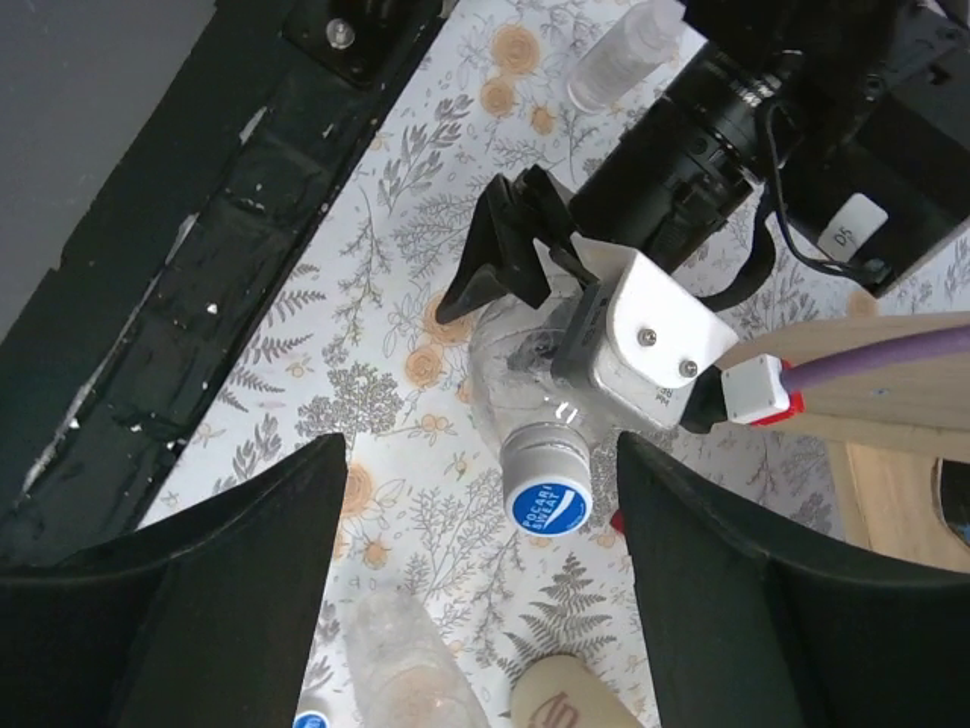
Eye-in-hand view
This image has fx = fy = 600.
Prompt: If we only count the gripper's forward direction, how far is the bottle at 641,41 from the fingertips (centimetres)?
Response: 32.4 centimetres

Prompt: How far sideways must you move the gripper to be aligned with the bottle at 641,41 (centimetres)?
Response: 10.0 centimetres to the right

